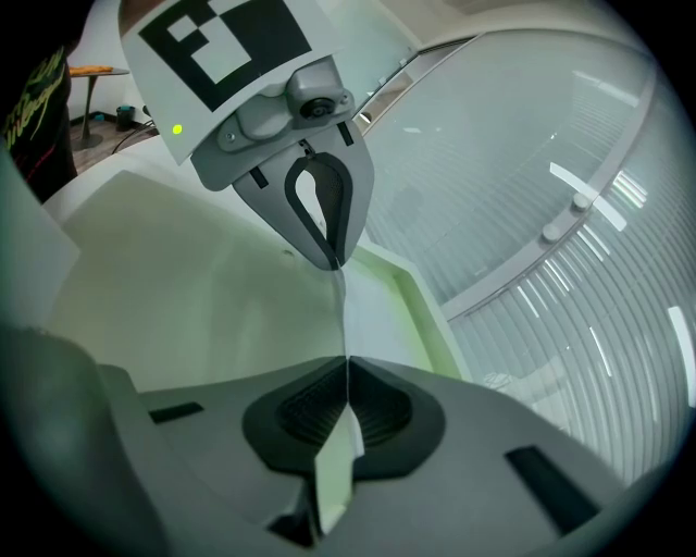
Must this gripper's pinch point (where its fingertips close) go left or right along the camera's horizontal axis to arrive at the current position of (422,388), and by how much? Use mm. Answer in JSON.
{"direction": "right", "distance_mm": 38}

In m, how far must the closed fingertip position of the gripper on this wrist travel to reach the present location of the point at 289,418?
0.06

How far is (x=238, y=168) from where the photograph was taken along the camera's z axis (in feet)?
0.25

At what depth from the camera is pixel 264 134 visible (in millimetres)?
69

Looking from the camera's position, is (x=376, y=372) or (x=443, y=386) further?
(x=376, y=372)

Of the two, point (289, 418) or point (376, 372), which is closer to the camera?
point (289, 418)

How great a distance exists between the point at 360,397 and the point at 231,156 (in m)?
0.17

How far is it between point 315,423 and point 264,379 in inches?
1.39

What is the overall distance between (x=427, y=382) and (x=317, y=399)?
53mm

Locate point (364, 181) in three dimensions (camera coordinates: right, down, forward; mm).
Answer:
(13, -76, 116)

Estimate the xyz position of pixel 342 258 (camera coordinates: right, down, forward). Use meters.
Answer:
(-0.005, -0.018, 0.146)

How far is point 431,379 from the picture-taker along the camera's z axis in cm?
6.6

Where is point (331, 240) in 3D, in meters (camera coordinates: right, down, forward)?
(-0.015, -0.033, 0.143)

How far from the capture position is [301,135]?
0.08 meters

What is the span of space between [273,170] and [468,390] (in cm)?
15.3

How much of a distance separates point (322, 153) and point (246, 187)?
0.06 m

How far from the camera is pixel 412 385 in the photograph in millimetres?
62

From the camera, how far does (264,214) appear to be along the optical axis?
0.10 meters

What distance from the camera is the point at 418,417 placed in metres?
0.04

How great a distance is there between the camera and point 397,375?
0.242ft

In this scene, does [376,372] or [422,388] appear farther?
[376,372]

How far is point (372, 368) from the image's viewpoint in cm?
8.6

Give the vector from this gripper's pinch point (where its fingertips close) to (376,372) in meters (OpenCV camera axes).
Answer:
(0.022, -0.003, -0.027)

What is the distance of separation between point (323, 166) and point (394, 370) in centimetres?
15.2
